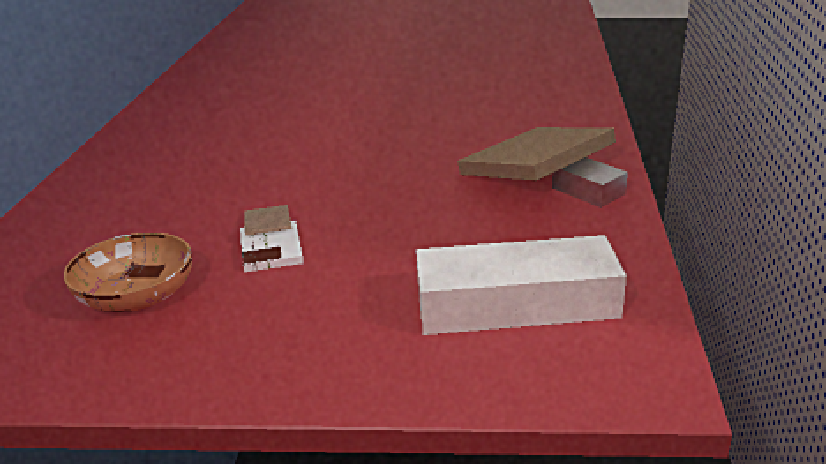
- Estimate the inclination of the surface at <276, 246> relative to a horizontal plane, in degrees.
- 0°
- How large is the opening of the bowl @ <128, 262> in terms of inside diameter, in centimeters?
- 12.0 cm
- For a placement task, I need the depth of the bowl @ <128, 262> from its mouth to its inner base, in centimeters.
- 3.2 cm
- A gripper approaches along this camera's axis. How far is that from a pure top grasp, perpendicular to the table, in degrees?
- 61°
